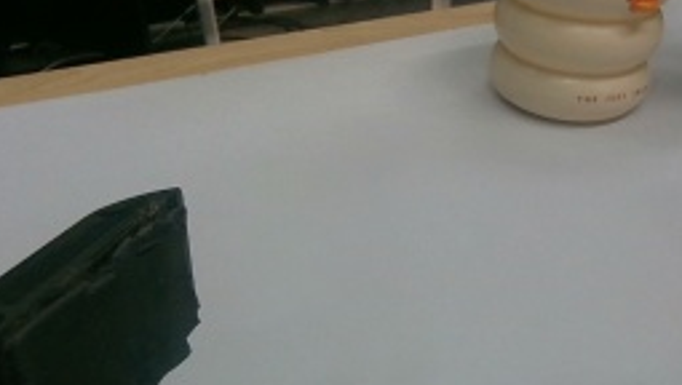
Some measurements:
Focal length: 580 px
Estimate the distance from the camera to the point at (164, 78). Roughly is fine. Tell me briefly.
456 millimeters.
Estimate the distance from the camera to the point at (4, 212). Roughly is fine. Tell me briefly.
302 millimeters.
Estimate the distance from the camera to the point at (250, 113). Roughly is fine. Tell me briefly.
371 millimeters.
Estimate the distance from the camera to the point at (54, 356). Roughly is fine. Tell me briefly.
64 millimeters.
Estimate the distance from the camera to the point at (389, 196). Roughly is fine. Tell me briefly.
294 millimeters.
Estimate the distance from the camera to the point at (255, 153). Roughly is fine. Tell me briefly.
333 millimeters.
